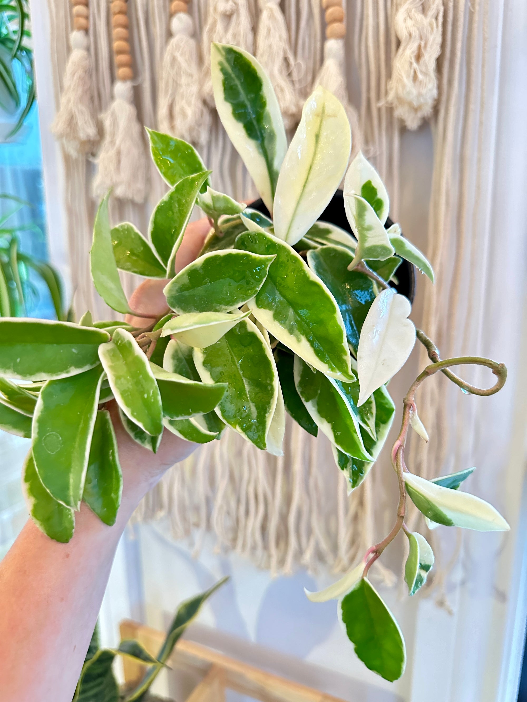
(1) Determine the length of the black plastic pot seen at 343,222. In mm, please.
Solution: 106mm
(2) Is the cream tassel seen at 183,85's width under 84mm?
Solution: yes
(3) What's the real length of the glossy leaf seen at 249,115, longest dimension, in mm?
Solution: 89mm
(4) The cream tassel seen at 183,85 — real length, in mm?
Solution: 118mm
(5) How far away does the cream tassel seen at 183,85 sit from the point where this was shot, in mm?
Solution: 534mm
